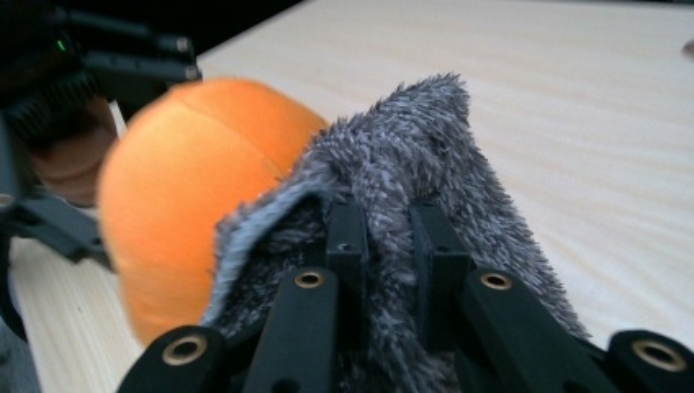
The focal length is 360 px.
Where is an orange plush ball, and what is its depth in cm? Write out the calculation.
Location: (208, 149)
Endpoints: (121, 286), (253, 82)
Span in the image = sqrt((253 - 121)^2 + (286 - 82)^2) = 243 px
Physical span: about 8.6 cm
Depth = focal length * physical span / span in the image = 360 * 8.6 / 243 = 12.7 cm
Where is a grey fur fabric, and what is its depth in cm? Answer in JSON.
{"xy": [393, 156], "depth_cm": 9.8}
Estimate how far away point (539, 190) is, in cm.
23.2
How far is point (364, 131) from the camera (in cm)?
10.2
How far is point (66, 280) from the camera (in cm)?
26.2
